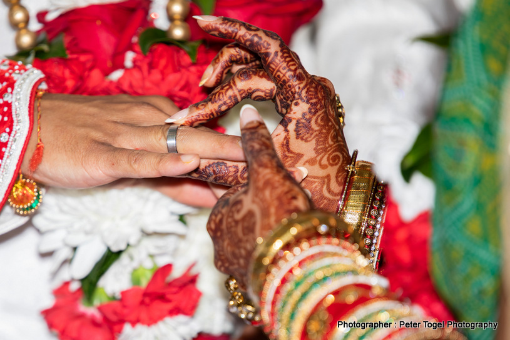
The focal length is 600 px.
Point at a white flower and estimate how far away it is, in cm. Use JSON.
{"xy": [102, 222], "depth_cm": 42.7}
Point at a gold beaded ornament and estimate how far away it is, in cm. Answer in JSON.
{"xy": [25, 196], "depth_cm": 41.6}
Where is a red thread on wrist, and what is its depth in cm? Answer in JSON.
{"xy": [39, 142], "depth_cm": 41.1}
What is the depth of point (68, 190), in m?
0.43
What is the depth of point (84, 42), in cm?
44.8
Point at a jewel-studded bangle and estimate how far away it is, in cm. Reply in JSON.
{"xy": [364, 205], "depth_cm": 37.9}
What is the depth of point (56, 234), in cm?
43.3
